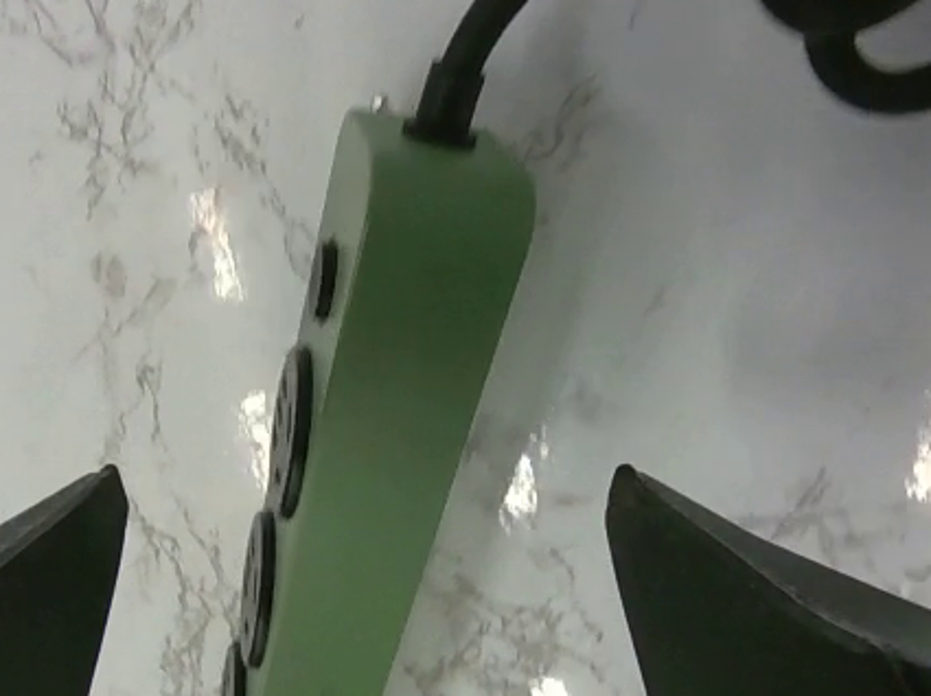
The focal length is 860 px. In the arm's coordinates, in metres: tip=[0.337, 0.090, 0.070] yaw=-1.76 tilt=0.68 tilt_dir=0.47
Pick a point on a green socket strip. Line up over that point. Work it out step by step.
Green socket strip: at (426, 224)
Going straight down, the gripper lands at: (394, 464)
Error right in the image: about 0.007 m
Error up in the image: about 0.046 m
Image right, in the arm's axes = (cos(yaw), sin(yaw)) = (cos(-1.76), sin(-1.76)) = (-0.188, -0.982)
Image up, in the arm's axes = (-sin(yaw), cos(yaw)) = (0.982, -0.188)
Move = error right * image right + error up * image up = 0.007 * (-0.188, -0.982) + 0.046 * (0.982, -0.188) = (0.044, -0.016) m
Goal = tip + move = (0.337, 0.090) + (0.044, -0.016) = (0.381, 0.074) m
Distance to move = sqrt(0.044^2 + (-0.016)^2) = 0.047 m
Lined up before the move (within 0.02 m)? 0.047 >= 0.02, so no
